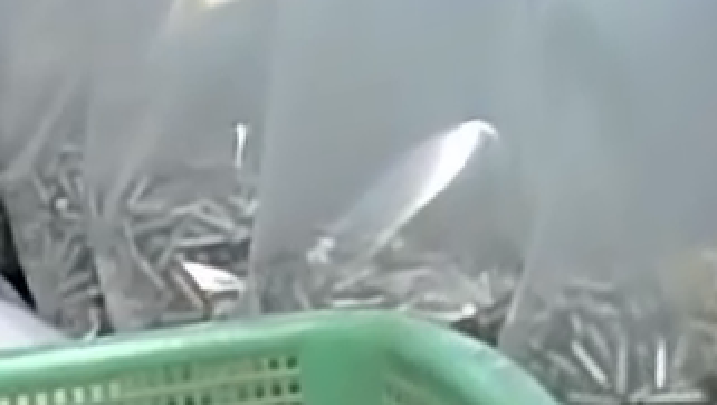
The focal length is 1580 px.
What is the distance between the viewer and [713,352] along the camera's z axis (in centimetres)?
51.5

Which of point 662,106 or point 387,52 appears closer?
point 662,106

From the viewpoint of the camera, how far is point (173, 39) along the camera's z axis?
31.21 inches

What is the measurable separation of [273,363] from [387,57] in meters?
0.187

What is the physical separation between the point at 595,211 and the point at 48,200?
34.2 cm

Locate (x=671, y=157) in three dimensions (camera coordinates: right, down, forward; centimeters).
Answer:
(11.8, -1.7, 59.2)

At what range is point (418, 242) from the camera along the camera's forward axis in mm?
646

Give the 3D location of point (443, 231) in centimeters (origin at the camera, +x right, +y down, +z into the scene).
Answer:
(3.5, 1.2, 64.2)

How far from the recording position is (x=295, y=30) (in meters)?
0.691

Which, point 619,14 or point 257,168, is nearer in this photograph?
point 619,14

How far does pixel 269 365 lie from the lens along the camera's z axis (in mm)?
563

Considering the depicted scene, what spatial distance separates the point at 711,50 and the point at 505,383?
0.511 ft

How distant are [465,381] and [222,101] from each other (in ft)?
0.916

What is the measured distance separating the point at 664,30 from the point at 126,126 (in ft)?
1.100

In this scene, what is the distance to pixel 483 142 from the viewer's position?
0.618 m

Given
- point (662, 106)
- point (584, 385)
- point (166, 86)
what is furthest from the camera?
point (166, 86)

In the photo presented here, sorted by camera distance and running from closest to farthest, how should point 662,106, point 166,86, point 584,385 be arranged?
point 584,385 < point 662,106 < point 166,86

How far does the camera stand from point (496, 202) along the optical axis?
64.3 cm

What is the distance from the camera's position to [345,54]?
0.701 meters

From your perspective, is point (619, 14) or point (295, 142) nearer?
point (619, 14)

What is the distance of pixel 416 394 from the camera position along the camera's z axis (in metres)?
0.536

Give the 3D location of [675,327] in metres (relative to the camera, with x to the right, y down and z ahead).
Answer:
(0.107, 0.042, 0.526)

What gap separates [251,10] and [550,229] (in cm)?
21.6
